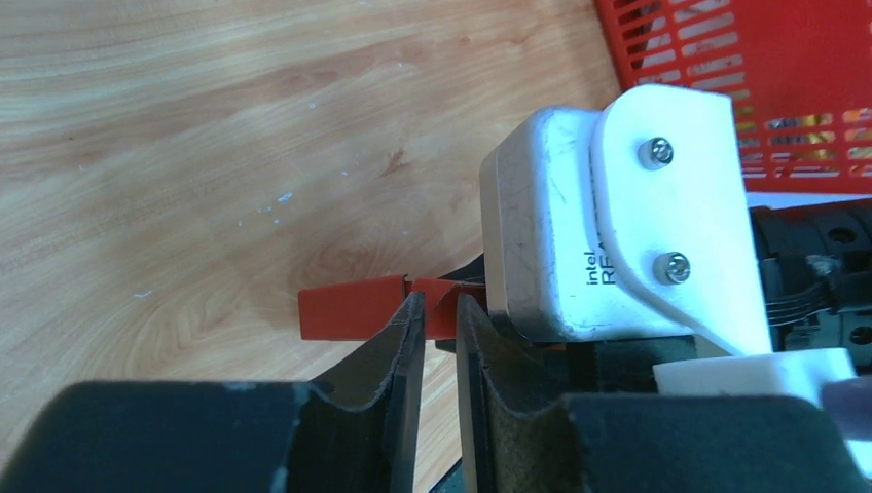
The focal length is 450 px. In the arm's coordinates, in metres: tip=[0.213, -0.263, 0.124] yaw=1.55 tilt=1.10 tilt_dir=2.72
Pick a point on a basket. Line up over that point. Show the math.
Basket: at (773, 51)
Going straight down, the gripper lands at: (375, 298)
Offset right in the picture ≈ 0.307 m
Offset up in the picture ≈ 0.185 m
Picture right, in the arm's axes = (cos(yaw), sin(yaw)) = (cos(1.55), sin(1.55)) = (0.021, 1.000)
Picture up, in the arm's axes = (-sin(yaw), cos(yaw)) = (-1.000, 0.021)
Move = offset right × picture right + offset up × picture up = 0.307 × (0.021, 1.000) + 0.185 × (-1.000, 0.021) = (-0.179, 0.311) m
New position = tip + move = (0.213, -0.263) + (-0.179, 0.311) = (0.034, 0.048) m
Distance to move = √((-0.179)² + 0.311²) = 0.359 m
Lined up already (within 0.02 m)? 0.359 ≥ 0.02, so no
